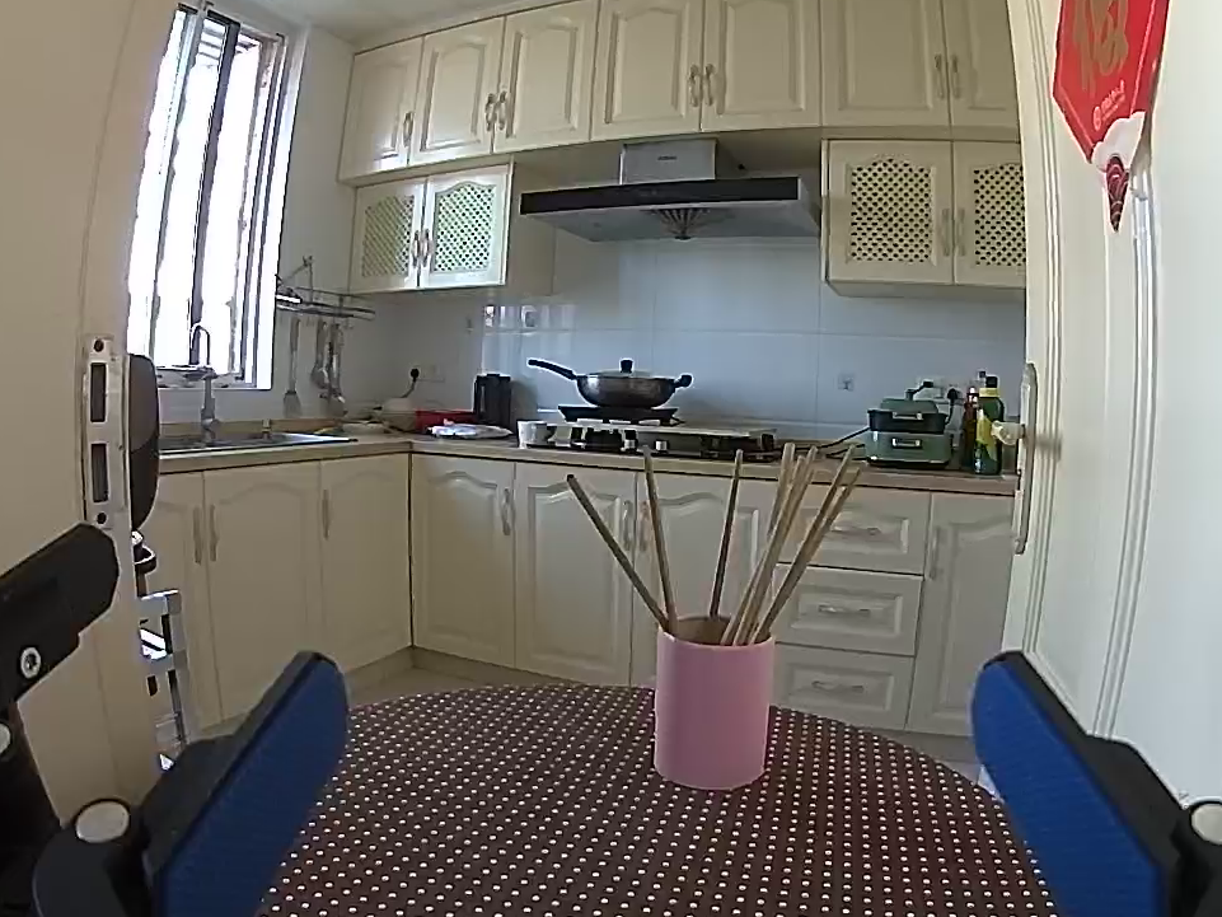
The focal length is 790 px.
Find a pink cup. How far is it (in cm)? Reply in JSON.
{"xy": [712, 692], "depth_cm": 48.3}
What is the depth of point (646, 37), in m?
2.206
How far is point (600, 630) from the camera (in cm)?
217.5
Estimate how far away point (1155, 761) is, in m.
0.458
